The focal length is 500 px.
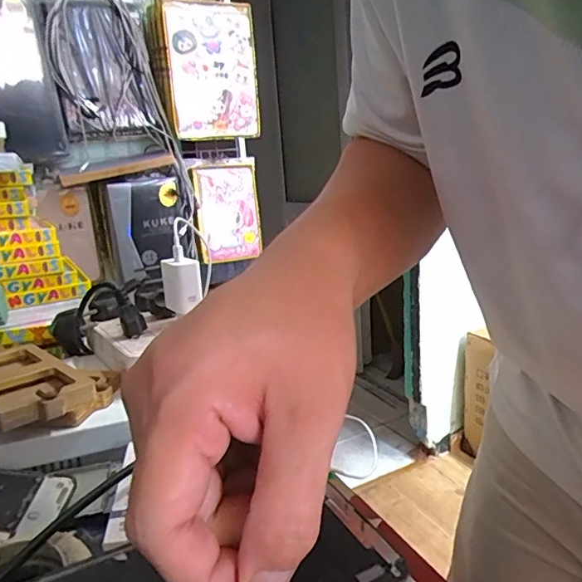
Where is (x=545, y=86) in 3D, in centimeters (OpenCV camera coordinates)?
(10.7, -8.6, 20.7)

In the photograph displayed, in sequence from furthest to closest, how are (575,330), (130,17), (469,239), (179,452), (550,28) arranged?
(130,17)
(469,239)
(575,330)
(550,28)
(179,452)

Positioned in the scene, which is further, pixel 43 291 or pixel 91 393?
pixel 43 291

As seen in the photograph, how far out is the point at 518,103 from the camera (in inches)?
8.75

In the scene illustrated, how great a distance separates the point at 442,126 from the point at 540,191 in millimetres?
67

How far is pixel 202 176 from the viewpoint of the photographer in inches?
44.71

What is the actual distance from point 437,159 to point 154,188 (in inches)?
45.78

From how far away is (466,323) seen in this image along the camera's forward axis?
1.72 metres

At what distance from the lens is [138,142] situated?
3.795ft

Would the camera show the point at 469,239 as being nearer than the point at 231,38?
Yes

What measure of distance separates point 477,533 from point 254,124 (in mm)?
920

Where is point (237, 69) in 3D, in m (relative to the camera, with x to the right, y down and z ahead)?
(-0.116, -0.477, 1.076)

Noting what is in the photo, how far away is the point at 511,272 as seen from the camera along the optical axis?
0.900 feet

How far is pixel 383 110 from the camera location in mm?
340

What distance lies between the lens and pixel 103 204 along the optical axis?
3.423ft

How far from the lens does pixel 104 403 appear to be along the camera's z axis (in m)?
0.47

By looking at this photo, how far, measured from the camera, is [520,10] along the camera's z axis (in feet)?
0.67

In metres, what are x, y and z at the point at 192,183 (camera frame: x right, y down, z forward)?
(-0.221, -0.242, 1.124)

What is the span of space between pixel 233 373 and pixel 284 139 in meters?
2.85

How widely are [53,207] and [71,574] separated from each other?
99.3 cm

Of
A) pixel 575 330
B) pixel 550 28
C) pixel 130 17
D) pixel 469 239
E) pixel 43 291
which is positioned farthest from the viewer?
pixel 130 17

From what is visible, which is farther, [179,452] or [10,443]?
[10,443]

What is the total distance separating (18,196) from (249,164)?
0.67m
